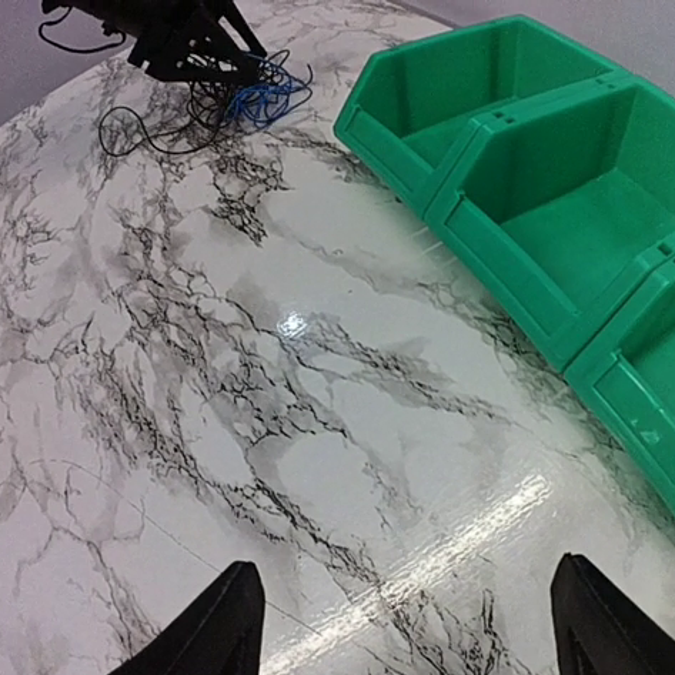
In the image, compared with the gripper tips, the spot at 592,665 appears lower.
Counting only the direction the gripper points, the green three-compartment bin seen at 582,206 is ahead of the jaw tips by 0.265 m.
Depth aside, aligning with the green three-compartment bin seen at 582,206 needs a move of 0.124 m to the right and 0.031 m up.
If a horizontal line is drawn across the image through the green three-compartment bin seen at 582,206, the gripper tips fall below it.
